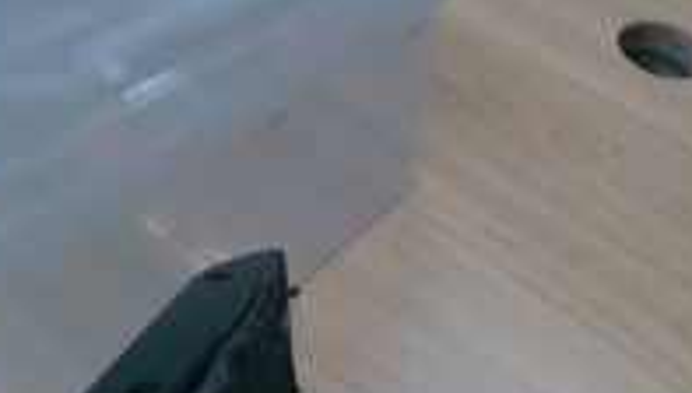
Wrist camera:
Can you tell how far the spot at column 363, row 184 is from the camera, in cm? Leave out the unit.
27.8
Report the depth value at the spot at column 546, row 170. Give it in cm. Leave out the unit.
32.0
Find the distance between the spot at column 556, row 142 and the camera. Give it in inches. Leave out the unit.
13.1
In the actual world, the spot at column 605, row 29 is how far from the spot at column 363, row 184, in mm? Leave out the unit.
193
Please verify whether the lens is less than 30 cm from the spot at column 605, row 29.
No.
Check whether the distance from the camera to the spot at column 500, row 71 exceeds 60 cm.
No.
